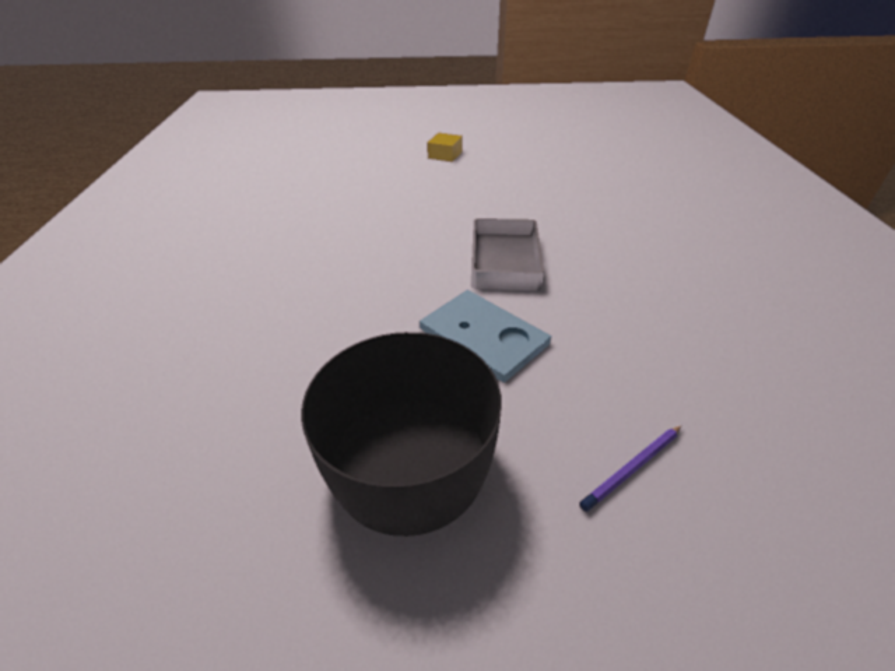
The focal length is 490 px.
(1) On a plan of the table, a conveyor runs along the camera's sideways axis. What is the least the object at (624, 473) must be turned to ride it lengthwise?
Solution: 37°
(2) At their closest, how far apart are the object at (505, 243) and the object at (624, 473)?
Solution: 0.179 m
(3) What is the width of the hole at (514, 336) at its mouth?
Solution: 0.026 m
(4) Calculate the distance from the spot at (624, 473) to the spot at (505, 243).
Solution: 0.287 m
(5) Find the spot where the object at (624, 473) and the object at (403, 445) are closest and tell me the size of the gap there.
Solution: 0.058 m
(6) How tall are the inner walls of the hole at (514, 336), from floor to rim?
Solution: 0.007 m
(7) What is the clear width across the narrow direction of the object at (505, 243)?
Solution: 0.062 m
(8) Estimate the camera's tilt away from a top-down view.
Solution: 48°
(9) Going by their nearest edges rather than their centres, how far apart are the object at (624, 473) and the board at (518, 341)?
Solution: 0.104 m
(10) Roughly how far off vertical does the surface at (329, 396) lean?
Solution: 4°
